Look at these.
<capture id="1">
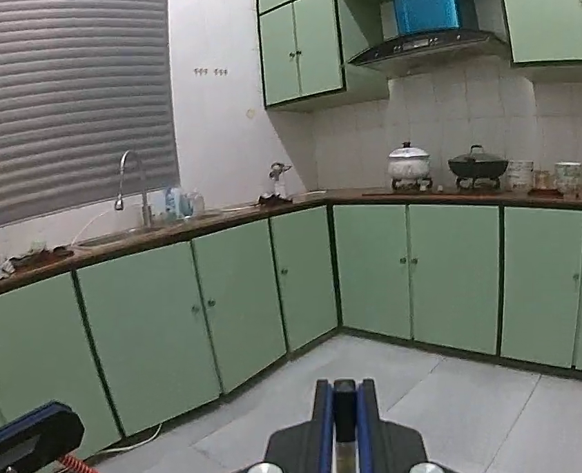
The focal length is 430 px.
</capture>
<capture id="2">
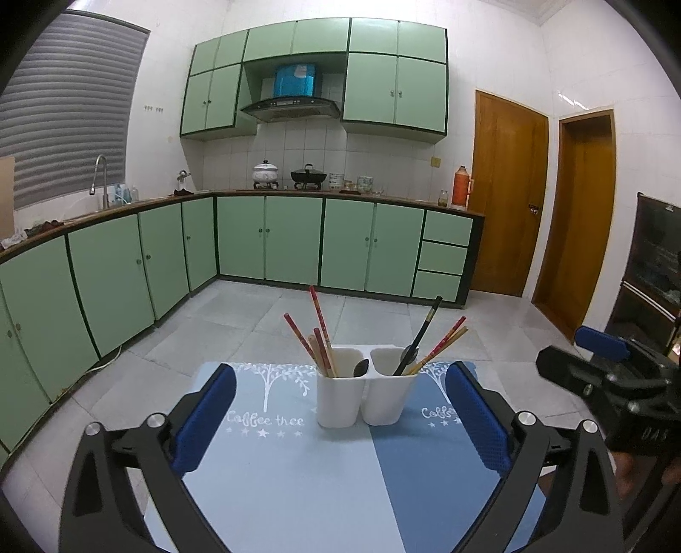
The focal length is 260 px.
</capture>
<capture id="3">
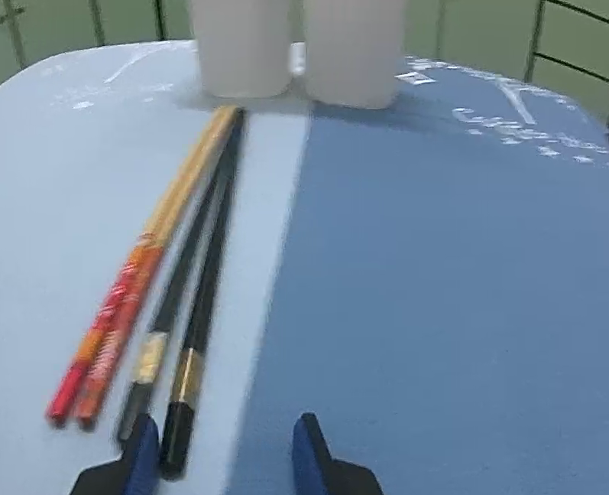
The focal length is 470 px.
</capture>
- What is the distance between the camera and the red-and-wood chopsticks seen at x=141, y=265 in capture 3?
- 0.17 meters
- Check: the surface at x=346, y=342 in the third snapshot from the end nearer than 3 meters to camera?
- Yes
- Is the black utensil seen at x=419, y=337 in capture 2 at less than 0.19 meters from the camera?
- No
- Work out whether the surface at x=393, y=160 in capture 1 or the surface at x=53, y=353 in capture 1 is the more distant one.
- The surface at x=393, y=160 in capture 1
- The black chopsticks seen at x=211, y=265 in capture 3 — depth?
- 0.18 meters
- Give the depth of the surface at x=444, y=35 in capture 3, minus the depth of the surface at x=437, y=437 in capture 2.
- 1.29 meters
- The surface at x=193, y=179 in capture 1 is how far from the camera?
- 2.30 meters
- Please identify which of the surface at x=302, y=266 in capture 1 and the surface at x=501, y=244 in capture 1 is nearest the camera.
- The surface at x=501, y=244 in capture 1
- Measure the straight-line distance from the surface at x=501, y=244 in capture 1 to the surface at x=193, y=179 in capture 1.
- 1.61 meters
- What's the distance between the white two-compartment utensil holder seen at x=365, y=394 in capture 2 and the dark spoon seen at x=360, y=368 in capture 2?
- 0.05 meters
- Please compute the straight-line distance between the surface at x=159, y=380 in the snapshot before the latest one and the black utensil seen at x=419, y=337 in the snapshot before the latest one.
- 1.24 meters
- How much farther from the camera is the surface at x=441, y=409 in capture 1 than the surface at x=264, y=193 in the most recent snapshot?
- 1.25 meters
